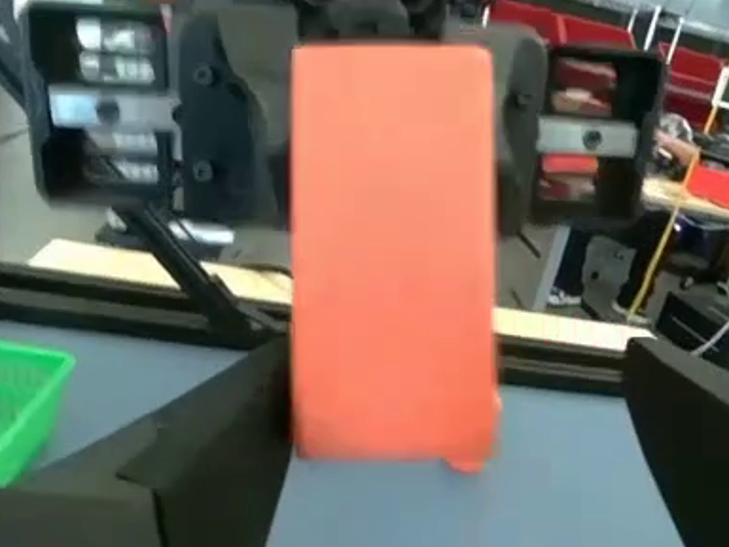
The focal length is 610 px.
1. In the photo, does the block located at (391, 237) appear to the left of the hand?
Yes.
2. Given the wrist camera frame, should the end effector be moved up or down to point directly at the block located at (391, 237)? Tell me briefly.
Move up in the image.
